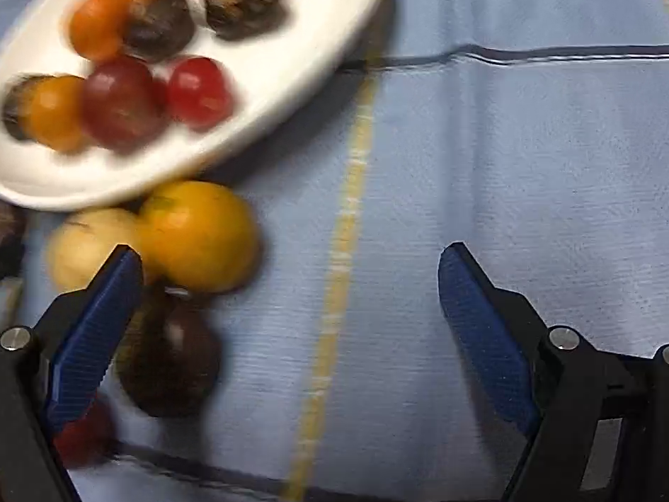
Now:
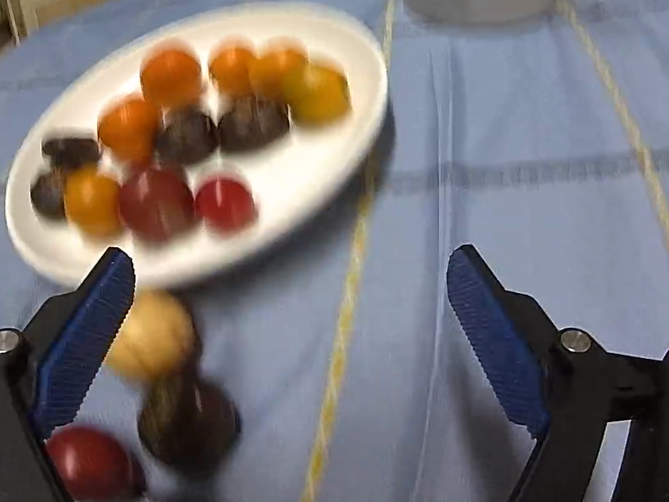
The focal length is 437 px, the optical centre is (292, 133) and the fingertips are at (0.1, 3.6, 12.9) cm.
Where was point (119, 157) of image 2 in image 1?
[87, 54]
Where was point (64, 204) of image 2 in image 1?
[30, 120]
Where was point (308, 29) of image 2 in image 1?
out of view
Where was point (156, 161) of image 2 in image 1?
[126, 55]
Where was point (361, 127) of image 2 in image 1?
out of view
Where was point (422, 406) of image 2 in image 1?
[436, 343]
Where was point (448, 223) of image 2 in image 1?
[468, 116]
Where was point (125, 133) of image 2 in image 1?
[93, 28]
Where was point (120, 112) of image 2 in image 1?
[87, 7]
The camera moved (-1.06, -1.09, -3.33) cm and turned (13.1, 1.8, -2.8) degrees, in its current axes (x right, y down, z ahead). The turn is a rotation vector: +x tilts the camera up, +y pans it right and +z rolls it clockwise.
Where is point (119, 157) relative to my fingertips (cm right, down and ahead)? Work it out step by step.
Same point in image 1: (87, 54)
Lens distortion: too large to triangulate
Depth ~ 26.7 cm
Right of the camera ~ -11.2 cm
Down from the camera ~ 1.5 cm
From the fingertips = (right, down, depth) - fingertips = (-11.2, 1.5, 26.7) - (0.1, 3.6, 12.9) = (-11.3, -2.1, 13.8) cm
If I closed now, would that point be between the fingertips? no
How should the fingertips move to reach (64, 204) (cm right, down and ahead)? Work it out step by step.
Same point in image 1: (30, 120)
Lens distortion: too large to triangulate
Depth ~ 23.3 cm
Right of the camera ~ -13.7 cm
Down from the camera ~ 4.2 cm
From the fingertips = (right, down, depth) - fingertips = (-13.7, 4.2, 23.3) - (0.1, 3.6, 12.9) = (-13.8, 0.6, 10.4) cm
If I closed now, would that point be between the fingertips? no
